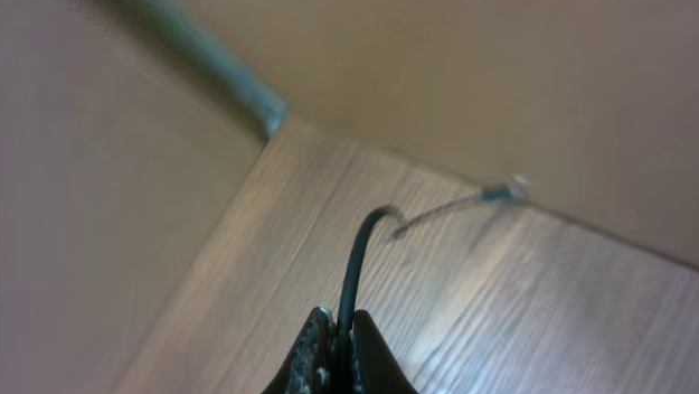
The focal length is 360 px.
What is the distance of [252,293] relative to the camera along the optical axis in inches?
19.92

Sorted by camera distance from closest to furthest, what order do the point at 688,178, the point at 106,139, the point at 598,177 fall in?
the point at 688,178 < the point at 598,177 < the point at 106,139

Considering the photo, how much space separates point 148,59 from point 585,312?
54.0 centimetres

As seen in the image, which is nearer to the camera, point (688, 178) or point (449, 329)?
point (688, 178)

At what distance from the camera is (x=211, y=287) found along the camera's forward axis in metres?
0.542

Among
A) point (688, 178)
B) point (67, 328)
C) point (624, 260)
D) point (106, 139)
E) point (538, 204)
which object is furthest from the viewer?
point (67, 328)

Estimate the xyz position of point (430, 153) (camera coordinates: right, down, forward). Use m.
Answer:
(0.096, -0.051, 0.433)

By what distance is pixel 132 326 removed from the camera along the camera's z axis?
551 millimetres

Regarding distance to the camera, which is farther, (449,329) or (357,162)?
(357,162)

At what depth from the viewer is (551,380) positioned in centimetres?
33.3

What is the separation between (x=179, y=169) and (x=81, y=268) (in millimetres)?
173

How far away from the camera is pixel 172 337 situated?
0.539 m

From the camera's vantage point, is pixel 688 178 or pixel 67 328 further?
pixel 67 328

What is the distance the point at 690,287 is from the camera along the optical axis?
12.37 inches

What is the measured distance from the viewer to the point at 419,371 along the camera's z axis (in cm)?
38.2

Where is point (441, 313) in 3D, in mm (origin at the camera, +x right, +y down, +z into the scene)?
(99, 126, 393)

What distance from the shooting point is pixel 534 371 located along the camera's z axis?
1.117ft

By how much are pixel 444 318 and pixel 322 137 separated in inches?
12.15

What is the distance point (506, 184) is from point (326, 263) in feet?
0.782

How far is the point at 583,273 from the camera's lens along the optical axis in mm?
350

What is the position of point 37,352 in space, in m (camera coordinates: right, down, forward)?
(-0.399, 0.198, 0.460)

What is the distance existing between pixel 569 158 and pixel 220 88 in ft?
1.435

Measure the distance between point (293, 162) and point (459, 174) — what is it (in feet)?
0.822
